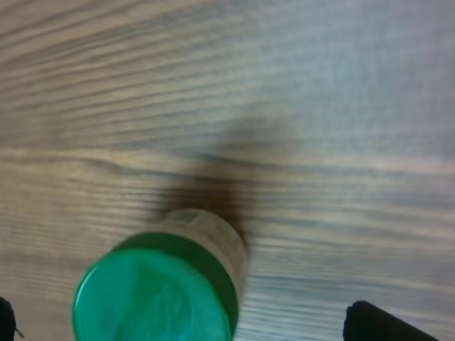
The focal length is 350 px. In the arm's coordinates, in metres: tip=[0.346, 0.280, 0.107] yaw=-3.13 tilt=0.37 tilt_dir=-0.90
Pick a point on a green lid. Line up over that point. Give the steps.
Green lid: pixel (155, 321)
Going straight down, the gripper lands at: (204, 268)
Error right in the image ~ -0.017 m
Error up in the image ~ -0.019 m
Image right, in the arm's axes = (cos(yaw), sin(yaw)) = (cos(-3.13), sin(-3.13)) = (-1.000, -0.012)
Image up, in the arm's axes = (-sin(yaw), cos(yaw)) = (0.012, -1.000)
Move = error right * image right + error up * image up = -0.017 * (-1.000, -0.012) + (-0.019) * (0.012, -1.000) = (0.017, 0.019) m
Target = tip + move = (0.346, 0.280) + (0.017, 0.019) = (0.363, 0.299) m
Length of the move = sqrt(0.017**2 + 0.019**2) = 0.025 m
Lined up before the move (within 0.02 m)? 0.025 >= 0.02, so no
